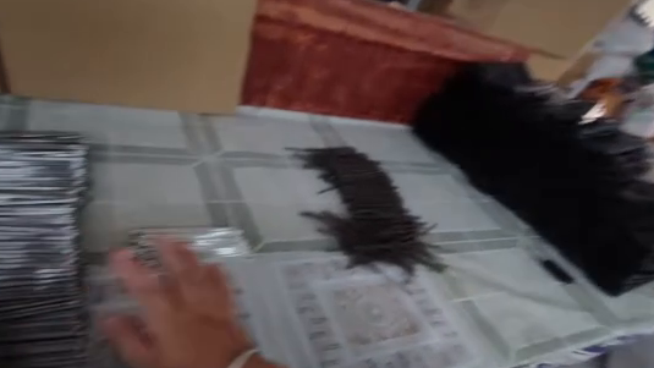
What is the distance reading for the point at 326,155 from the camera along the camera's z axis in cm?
73.5

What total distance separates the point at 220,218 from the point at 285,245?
0.10 meters

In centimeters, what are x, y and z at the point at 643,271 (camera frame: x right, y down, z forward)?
(54.6, 20.0, 64.8)

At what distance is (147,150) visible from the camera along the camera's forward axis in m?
0.58

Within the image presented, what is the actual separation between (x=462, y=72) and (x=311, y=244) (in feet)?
2.06

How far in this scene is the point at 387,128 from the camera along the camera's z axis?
937mm

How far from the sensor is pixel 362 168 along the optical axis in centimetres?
72.2

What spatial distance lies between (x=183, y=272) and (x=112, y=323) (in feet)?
0.23

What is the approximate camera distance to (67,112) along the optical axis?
59.8 cm

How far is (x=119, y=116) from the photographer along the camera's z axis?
0.64 meters

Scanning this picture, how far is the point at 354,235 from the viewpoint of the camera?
0.56 metres

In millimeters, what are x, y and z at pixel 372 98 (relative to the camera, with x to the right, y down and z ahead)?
(101, -247, 901)

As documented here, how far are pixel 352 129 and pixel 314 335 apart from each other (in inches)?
24.45

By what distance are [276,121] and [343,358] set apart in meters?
0.63

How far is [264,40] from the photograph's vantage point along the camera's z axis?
2.295 feet

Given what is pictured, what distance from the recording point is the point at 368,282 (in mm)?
490

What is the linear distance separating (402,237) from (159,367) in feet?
1.33

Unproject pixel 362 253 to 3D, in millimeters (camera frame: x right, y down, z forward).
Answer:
(50, 130, 528)
